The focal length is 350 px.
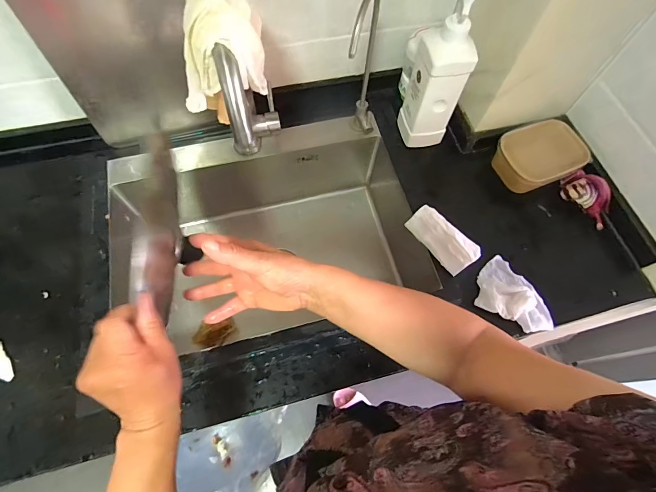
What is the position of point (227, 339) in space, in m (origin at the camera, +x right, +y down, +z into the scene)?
(-0.206, 0.190, 0.722)

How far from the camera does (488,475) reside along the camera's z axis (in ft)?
0.74

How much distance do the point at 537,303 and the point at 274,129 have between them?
0.56 meters

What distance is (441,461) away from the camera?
256 millimetres

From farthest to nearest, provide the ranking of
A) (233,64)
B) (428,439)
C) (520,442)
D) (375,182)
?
(375,182) > (233,64) > (428,439) > (520,442)

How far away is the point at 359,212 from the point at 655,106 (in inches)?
24.01

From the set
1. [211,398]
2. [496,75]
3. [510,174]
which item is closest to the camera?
[211,398]

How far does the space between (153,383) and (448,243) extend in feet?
1.57

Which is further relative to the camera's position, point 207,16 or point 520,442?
point 207,16

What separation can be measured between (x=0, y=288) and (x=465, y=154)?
85.5 cm

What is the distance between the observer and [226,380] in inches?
21.07

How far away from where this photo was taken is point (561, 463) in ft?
0.67

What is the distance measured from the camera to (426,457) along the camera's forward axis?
10.39 inches

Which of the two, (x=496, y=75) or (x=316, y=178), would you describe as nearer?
(x=496, y=75)

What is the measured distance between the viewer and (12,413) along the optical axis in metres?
0.52

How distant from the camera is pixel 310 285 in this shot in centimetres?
34.8

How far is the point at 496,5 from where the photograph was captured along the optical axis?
0.55 meters

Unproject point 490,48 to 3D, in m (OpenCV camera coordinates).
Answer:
(0.272, -0.331, 0.591)

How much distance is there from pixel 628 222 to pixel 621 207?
2.8 centimetres

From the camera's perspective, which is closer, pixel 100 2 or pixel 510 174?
pixel 100 2

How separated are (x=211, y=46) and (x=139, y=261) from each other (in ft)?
0.76

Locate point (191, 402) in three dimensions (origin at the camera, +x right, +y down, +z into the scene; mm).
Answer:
(-198, 228, 515)

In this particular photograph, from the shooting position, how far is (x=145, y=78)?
0.62m
